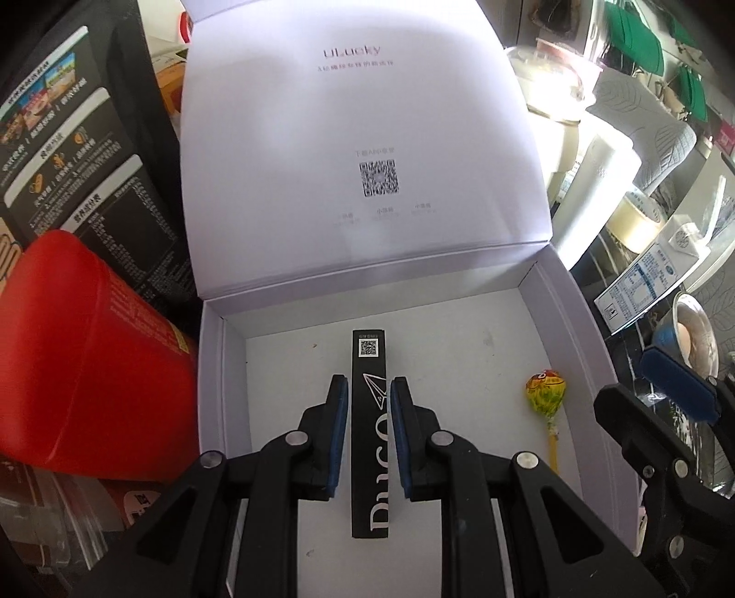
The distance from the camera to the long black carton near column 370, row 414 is 14 cm.
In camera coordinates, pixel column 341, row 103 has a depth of 12 cm.
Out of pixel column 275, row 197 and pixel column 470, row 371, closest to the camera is pixel column 275, row 197.
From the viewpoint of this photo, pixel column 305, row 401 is 17 cm away.
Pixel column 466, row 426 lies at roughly 16 cm from the camera.
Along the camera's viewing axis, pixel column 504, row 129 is 13 cm out.
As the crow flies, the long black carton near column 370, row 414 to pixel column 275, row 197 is 12 cm.
